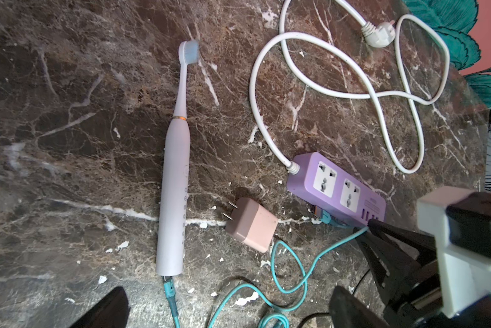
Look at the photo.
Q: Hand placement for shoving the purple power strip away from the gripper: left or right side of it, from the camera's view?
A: left
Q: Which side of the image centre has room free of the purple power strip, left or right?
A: left
